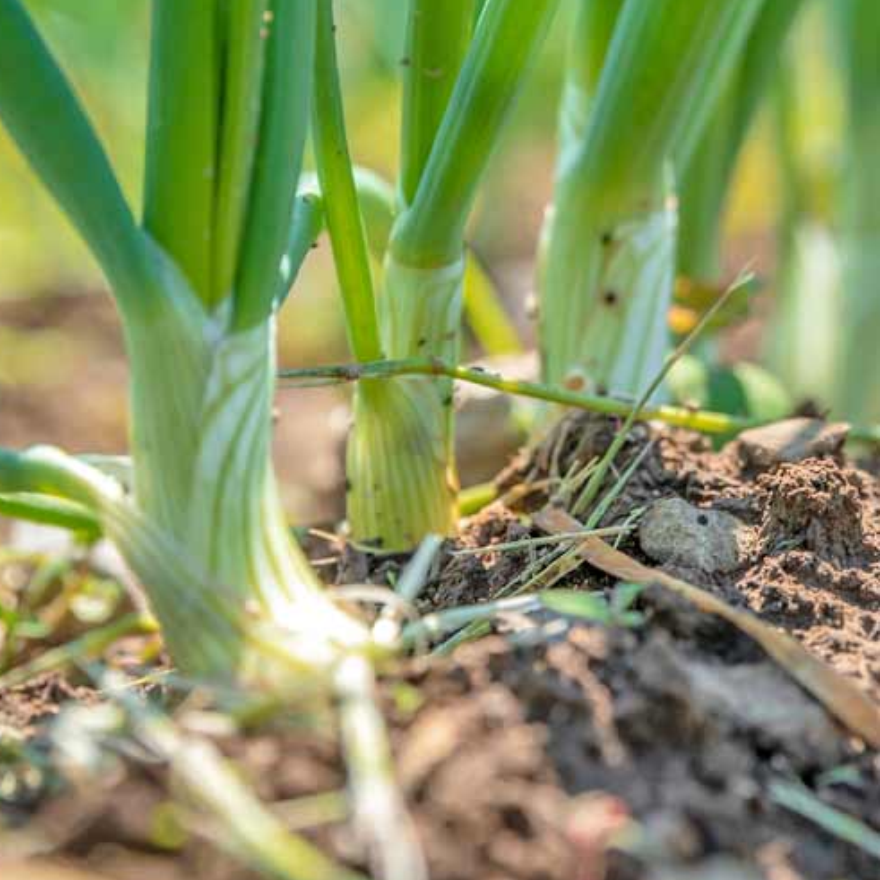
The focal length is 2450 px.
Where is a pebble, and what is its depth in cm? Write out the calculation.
Location: (690, 536)
Opposite edges: (642, 522), (741, 552)
Apparent span = √((741 − 642)² + (552 − 522)²) = 103 px
True span ≈ 1.8 cm
Distance = focal length × true span / apparent span = 2450 × 1.8 / 103 = 42.8 cm
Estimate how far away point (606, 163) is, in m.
0.492
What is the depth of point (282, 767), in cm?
35.0
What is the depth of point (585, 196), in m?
0.498
